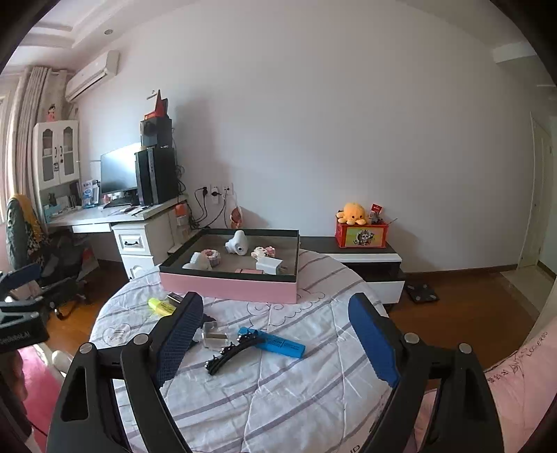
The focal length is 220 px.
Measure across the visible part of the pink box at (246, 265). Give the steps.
Physical span ≈ 29.8 cm
Edge pixels: (163, 262), (297, 267)
Span in pixels = √((297 − 163)² + (267 − 262)²) = 134 px
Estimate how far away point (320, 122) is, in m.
1.24
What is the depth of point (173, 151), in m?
1.31
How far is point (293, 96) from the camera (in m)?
1.19
